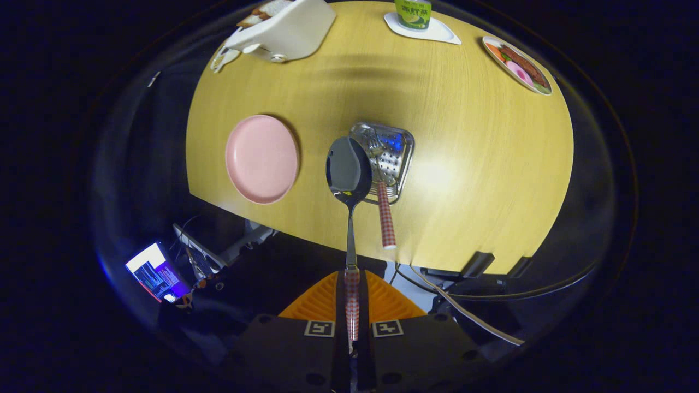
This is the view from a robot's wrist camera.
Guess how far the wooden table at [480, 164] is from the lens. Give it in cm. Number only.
23.6

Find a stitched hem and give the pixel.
Not in frame

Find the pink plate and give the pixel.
[262, 158]

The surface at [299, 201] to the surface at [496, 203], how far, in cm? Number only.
38.3

